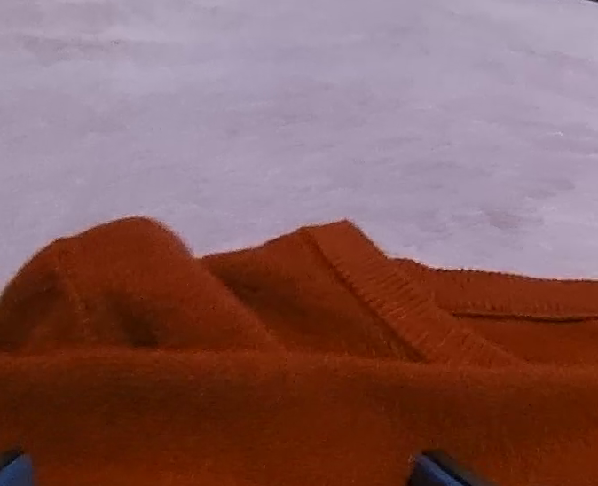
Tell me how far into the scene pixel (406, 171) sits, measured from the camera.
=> 282 millimetres
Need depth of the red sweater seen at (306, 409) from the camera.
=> 150 millimetres
